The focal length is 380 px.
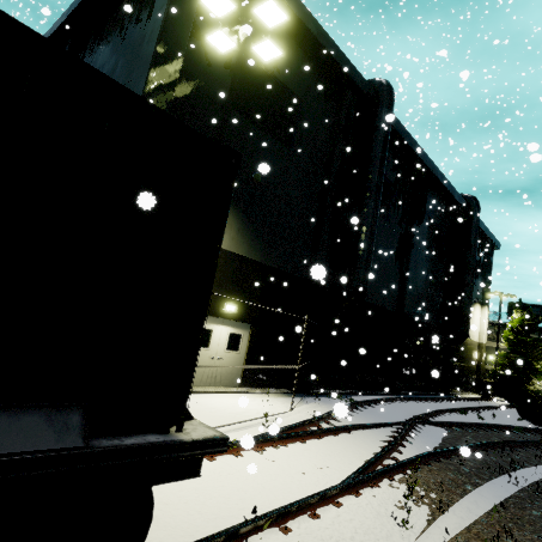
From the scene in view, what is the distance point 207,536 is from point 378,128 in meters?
19.1

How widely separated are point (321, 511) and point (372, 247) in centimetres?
1419

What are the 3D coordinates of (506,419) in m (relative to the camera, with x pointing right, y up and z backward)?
(13.89, -8.66, -23.81)

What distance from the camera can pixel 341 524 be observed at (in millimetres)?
5591

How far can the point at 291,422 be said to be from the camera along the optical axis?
10.8m

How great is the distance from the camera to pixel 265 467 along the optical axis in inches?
281

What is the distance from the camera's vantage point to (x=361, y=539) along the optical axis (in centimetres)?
540

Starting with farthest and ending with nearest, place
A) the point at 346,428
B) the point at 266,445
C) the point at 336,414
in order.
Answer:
the point at 346,428, the point at 266,445, the point at 336,414

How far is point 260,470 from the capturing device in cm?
690

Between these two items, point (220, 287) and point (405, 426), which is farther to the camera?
point (220, 287)

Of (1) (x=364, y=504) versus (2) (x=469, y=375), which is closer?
(1) (x=364, y=504)

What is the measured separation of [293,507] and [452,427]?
41.1 feet

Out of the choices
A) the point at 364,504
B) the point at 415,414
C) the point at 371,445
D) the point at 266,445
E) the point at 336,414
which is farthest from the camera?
the point at 415,414

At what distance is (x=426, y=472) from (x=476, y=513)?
1432mm

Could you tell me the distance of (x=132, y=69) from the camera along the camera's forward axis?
13.2 meters

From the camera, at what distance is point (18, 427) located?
2392 millimetres

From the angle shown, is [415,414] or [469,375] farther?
[469,375]

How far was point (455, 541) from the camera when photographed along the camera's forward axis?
6.18m

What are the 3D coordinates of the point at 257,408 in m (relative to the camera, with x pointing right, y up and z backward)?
(-0.46, -4.39, -12.64)

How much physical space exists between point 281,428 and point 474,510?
4004 millimetres

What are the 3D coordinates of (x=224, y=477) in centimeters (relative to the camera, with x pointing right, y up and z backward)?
(-76, -328, -629)

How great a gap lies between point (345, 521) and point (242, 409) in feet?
21.8

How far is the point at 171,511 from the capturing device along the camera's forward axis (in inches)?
193
